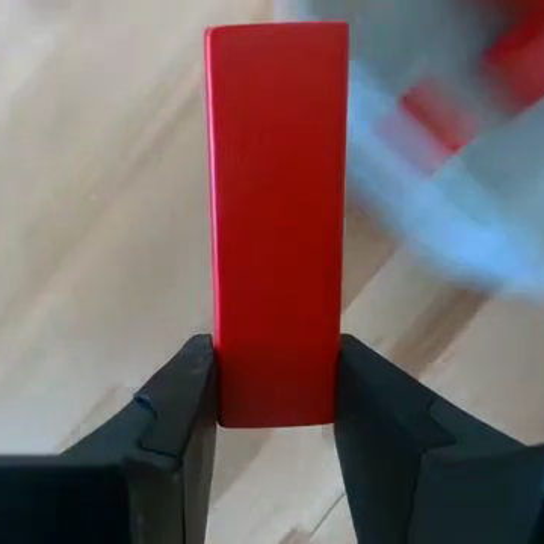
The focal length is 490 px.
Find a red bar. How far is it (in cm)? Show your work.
Pixel: (277, 65)
Opposite edges: (213, 225), (342, 225)
Span in pixels = 342 - 213 = 129 px
Actual span ≈ 2.3 cm
Distance = focal length * actual span / span in pixels = 490 * 2.3 / 129 = 8.7 cm
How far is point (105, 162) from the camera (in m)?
0.218
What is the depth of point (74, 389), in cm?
21.8
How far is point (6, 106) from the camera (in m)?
0.220
